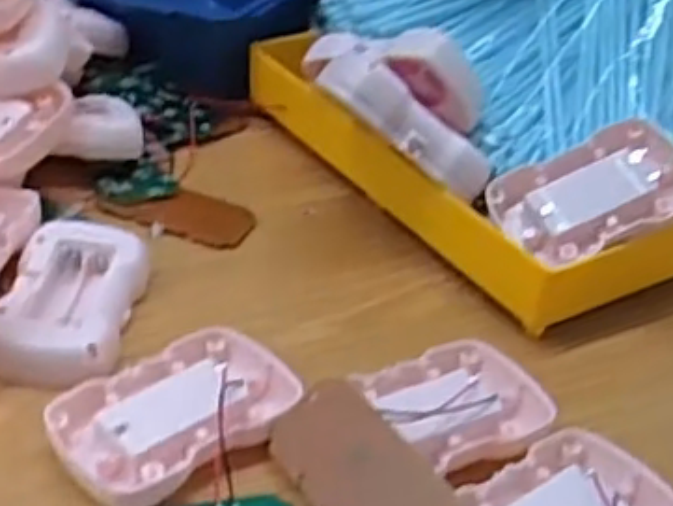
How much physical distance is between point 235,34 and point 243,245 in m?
0.179

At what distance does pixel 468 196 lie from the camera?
481mm

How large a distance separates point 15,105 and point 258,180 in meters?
0.128

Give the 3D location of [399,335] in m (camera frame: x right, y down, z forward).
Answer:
(0.027, 0.035, 0.451)

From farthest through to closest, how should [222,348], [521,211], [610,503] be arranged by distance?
[521,211], [222,348], [610,503]

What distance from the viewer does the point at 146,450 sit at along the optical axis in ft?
1.211

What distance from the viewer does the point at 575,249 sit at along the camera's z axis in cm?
46.4

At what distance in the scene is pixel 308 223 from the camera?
1.712 feet

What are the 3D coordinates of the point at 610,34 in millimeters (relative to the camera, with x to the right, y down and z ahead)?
(138, -109, 540)

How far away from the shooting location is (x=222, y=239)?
1.635ft

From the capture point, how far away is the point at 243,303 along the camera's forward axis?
1.536 ft

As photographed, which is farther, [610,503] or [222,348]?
[222,348]

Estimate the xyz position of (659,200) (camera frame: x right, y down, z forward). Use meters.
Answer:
(0.142, -0.023, 0.475)

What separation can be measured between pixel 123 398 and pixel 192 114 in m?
0.233

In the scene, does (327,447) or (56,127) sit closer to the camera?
(327,447)

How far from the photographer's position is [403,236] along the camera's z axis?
0.521 metres

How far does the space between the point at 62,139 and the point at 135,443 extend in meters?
0.186

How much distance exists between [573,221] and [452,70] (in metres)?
0.090

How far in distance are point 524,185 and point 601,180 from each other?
0.109 feet

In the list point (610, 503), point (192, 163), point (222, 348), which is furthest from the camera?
point (192, 163)

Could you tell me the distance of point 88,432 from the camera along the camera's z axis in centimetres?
37.6

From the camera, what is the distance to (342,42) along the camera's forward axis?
517mm

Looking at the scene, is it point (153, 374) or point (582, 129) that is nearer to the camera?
point (153, 374)
